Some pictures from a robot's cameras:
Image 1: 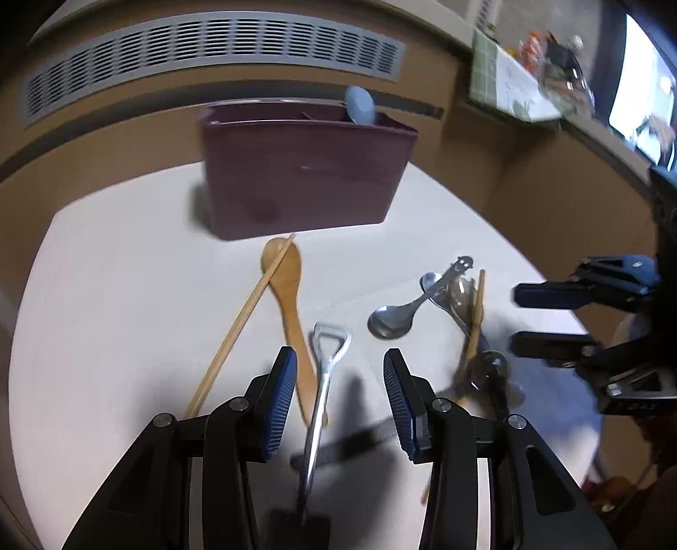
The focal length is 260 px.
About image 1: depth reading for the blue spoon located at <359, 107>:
0.224 meters
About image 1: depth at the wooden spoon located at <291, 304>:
0.175 meters
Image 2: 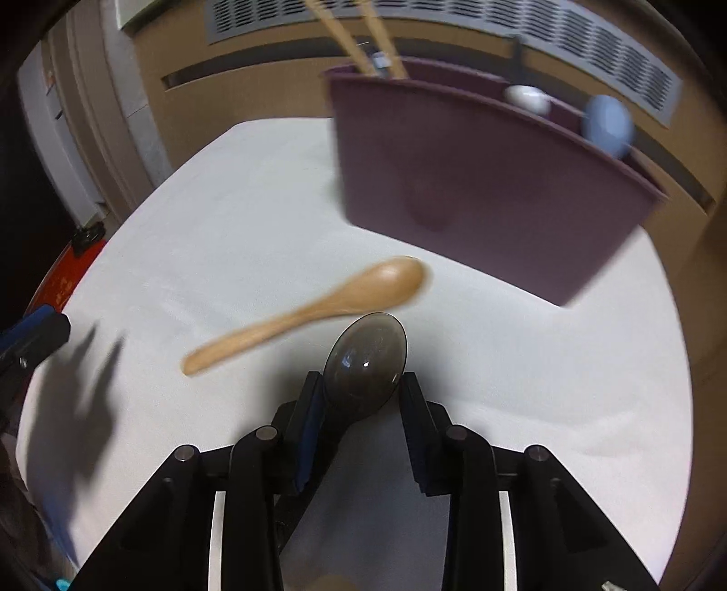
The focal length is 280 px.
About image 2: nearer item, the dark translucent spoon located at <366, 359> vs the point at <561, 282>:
the dark translucent spoon located at <366, 359>
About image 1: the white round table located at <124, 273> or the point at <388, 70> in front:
the white round table located at <124, 273>
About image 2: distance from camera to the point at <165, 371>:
0.131 meters
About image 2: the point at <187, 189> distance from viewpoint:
0.225 meters
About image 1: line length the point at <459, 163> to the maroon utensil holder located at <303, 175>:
0.557 meters
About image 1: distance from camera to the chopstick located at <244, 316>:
0.162 meters
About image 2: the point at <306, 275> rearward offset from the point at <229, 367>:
0.030 meters
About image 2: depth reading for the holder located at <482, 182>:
0.119 meters
